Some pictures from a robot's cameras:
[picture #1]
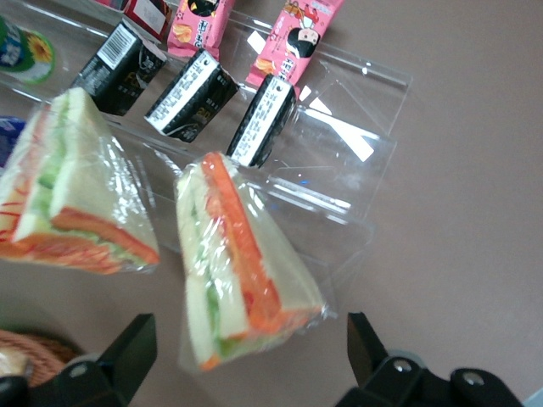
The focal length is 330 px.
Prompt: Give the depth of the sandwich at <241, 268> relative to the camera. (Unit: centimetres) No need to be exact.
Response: 18 cm

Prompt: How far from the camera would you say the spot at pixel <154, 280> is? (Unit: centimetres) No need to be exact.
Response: 43 cm

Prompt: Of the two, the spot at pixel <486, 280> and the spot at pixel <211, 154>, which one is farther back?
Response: the spot at pixel <486, 280>

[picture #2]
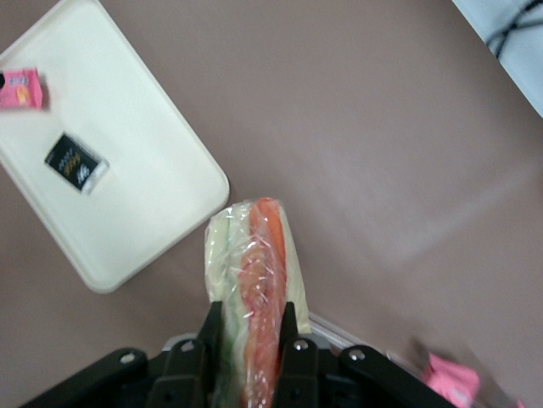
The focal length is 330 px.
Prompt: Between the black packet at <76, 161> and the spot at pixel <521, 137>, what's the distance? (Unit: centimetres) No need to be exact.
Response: 61 cm

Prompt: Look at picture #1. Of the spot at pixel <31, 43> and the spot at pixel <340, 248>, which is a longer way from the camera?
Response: the spot at pixel <340, 248>

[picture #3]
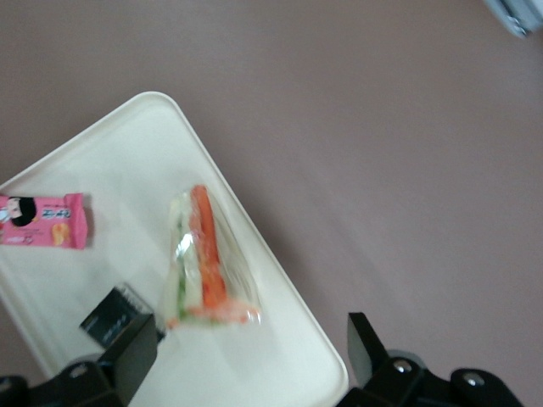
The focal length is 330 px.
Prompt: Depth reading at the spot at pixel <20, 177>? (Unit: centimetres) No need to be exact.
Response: 35 cm

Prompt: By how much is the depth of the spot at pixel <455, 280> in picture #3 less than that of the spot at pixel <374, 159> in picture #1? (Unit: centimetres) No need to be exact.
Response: 5 cm

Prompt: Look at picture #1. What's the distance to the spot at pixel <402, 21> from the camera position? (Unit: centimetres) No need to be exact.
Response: 38 cm

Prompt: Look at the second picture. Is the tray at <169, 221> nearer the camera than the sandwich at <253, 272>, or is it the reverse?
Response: the sandwich

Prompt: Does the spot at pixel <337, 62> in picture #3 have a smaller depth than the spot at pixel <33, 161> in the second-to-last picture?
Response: yes

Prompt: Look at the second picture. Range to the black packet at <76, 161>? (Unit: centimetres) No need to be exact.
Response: 46 cm

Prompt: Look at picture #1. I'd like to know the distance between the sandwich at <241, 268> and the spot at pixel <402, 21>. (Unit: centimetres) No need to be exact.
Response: 36 cm

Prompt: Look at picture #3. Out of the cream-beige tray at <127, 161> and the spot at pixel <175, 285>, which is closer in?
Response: the spot at pixel <175, 285>

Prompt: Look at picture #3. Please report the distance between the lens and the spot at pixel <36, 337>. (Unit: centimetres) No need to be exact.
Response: 35 cm

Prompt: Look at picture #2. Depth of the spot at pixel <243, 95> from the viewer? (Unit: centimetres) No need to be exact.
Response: 46 cm

